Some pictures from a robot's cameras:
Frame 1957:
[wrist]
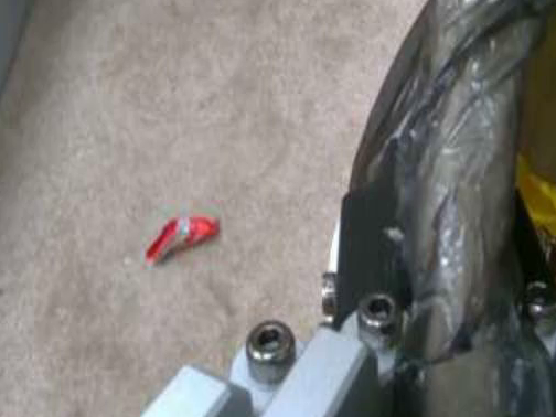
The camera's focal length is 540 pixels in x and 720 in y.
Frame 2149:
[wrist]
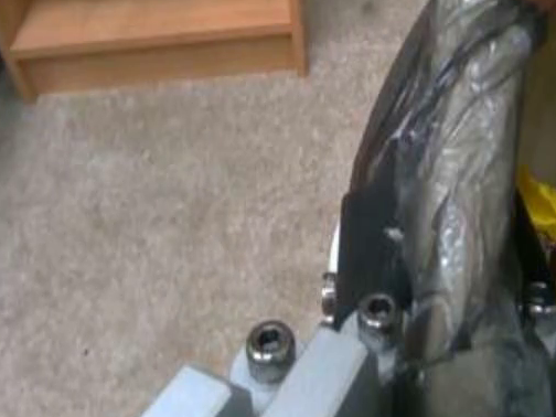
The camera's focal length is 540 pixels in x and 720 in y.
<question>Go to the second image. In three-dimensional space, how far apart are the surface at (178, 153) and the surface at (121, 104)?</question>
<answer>11.9 centimeters</answer>
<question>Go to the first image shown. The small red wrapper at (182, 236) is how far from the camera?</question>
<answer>59.8 centimeters</answer>
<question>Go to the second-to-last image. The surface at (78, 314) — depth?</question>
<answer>57.8 centimeters</answer>
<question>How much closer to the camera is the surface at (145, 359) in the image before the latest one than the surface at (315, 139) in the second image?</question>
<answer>14.2 centimeters</answer>
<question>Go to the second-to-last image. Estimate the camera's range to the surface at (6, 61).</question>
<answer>78.7 centimeters</answer>
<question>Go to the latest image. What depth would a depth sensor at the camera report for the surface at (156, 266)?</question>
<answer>61.7 centimeters</answer>
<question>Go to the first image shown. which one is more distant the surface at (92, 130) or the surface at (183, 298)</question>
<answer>the surface at (92, 130)</answer>
